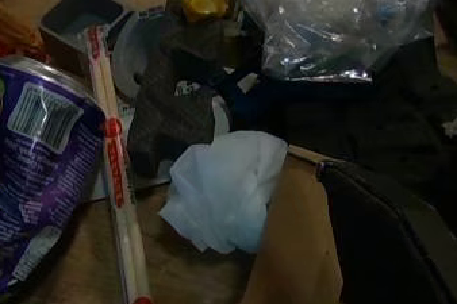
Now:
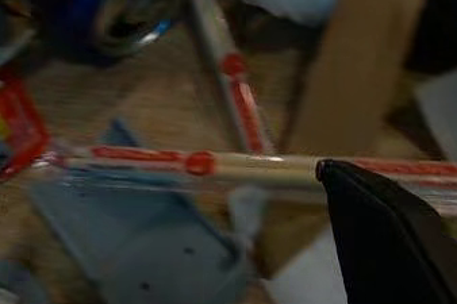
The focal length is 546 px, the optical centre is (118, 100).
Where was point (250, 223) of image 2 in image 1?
out of view
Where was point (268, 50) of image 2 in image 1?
[202, 267]
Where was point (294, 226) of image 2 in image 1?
out of view
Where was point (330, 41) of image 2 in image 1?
[254, 292]
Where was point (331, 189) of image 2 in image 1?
on the gripper
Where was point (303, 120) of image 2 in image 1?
out of view
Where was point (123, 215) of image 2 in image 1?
out of view
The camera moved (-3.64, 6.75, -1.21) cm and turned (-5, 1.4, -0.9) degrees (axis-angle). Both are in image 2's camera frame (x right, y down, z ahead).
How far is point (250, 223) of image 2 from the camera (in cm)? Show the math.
Same point in image 1: out of view, so can't triangulate
Depth by eye ≈ 17.1 cm
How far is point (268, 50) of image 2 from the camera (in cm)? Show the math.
Same point in image 1: (202, 267)
Lens distortion: small
Without the rotation = (202, 267) rotated by (5, -1.4, 0.9) degrees = (184, 217)
Disparity in y = 217 - 50 = 167 px
Pixels from centre = 217 - 100 = 117 px
Depth = (focal length * move down - pixels from centre * move ahead) / disparity = (546 * 6.75 - 117 * (-1.21)) / 167 = (3685.5 - (-141.57)) / 167 = 3827.07 / 167 = 22.9 cm
